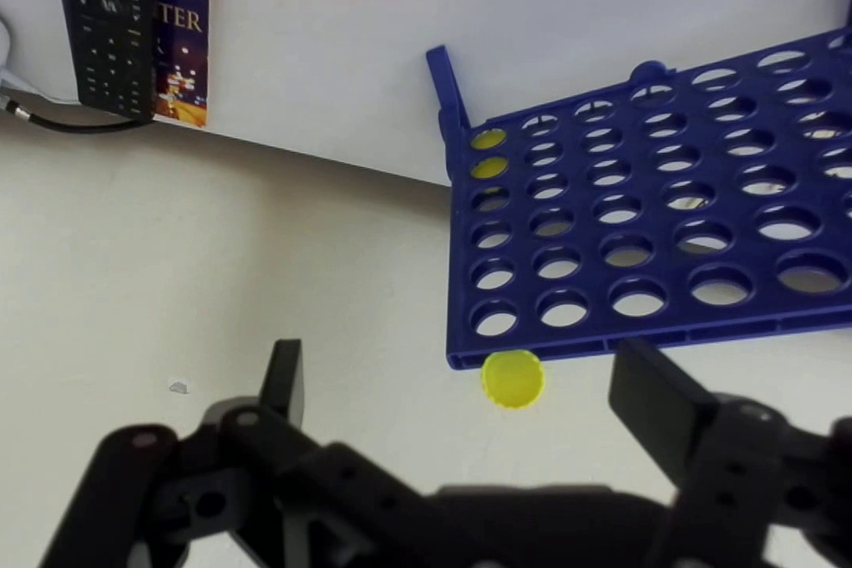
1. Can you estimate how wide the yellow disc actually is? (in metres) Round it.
about 0.03 meters
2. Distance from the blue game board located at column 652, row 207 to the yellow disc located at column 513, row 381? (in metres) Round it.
about 0.12 meters
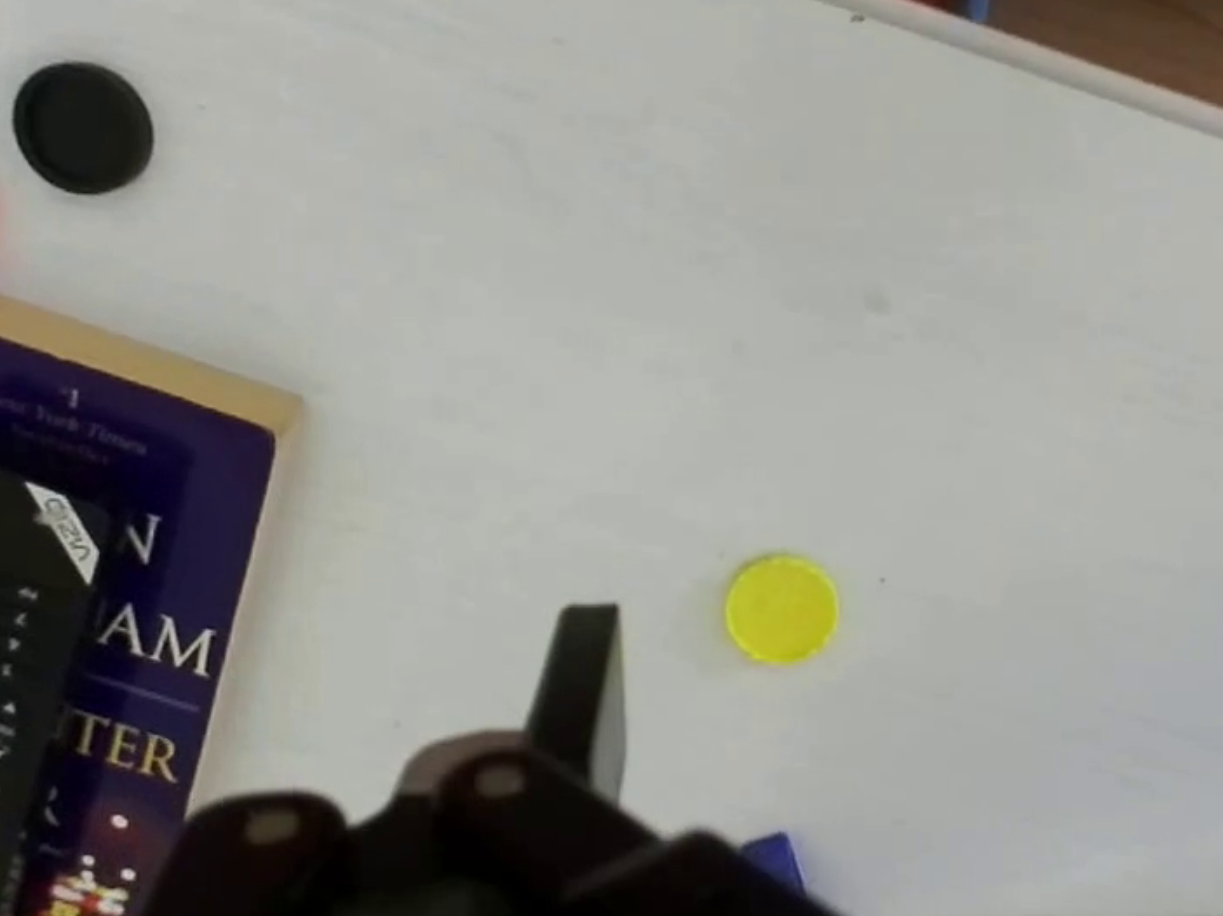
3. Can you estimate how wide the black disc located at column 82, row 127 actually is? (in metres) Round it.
about 0.03 meters
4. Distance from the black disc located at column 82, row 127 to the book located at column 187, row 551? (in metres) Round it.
about 0.11 meters
